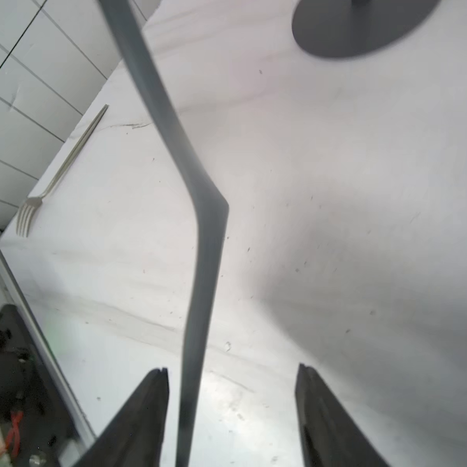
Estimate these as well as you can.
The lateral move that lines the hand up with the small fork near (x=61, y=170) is 10.5 inches to the left.
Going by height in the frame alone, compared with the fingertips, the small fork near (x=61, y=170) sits higher.
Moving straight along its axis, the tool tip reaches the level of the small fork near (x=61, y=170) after 13.3 inches.
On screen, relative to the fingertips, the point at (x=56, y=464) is lower.
